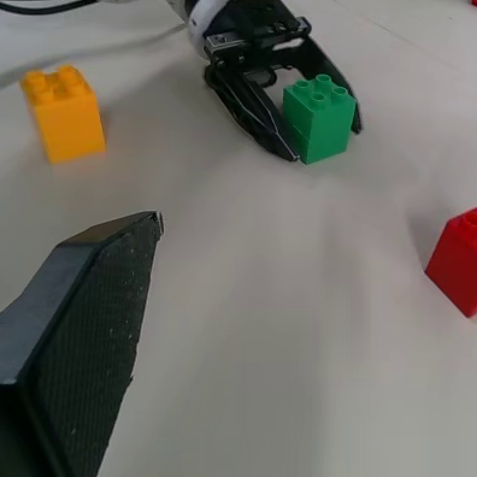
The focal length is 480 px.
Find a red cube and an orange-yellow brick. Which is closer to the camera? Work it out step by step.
Red cube: at (463, 269), depth ≈ 21.8 cm
Orange-yellow brick: at (62, 100), depth ≈ 24.7 cm
Depths: 21.8 < 24.7
Answer: red cube
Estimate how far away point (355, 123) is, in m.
0.32
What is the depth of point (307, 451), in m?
0.17
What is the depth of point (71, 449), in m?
0.06
